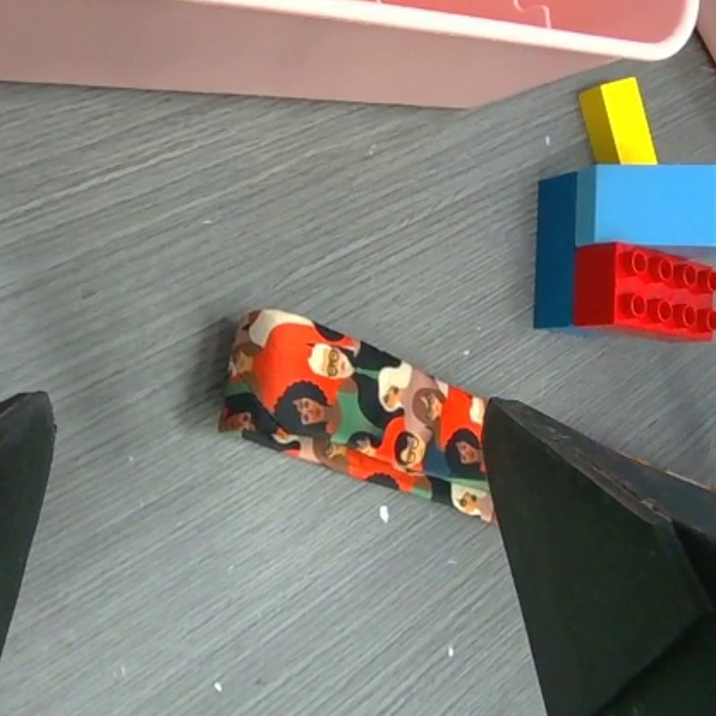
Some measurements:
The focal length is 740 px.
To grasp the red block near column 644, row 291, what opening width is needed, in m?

0.033 m.

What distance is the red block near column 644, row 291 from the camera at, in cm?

28.6 cm.

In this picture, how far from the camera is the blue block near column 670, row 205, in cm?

28.2 cm.

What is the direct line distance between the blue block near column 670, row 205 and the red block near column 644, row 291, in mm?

34 mm.

